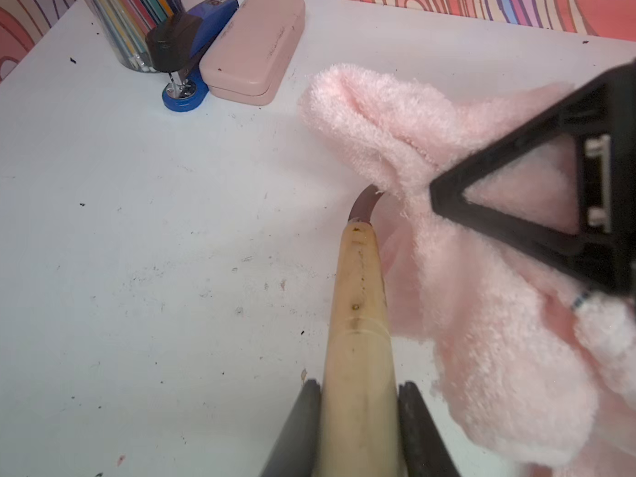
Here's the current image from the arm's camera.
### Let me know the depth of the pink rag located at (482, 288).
0.121 meters

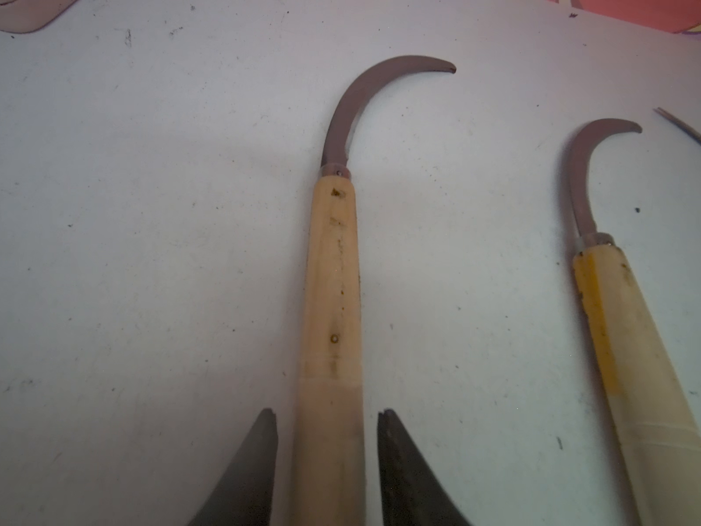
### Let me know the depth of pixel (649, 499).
0.117 meters

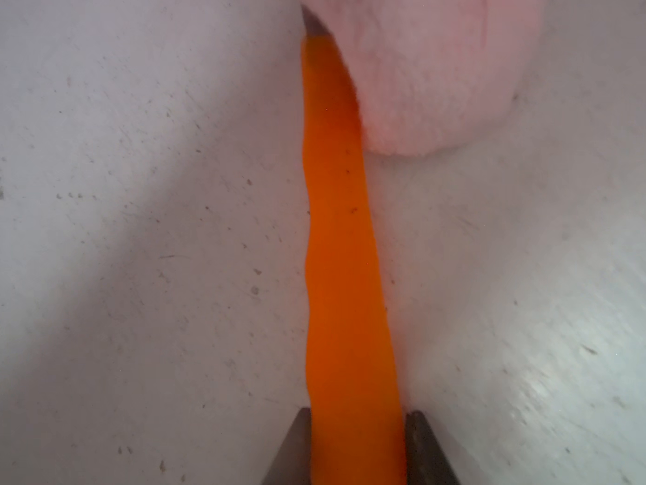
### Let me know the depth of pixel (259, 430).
0.110 meters

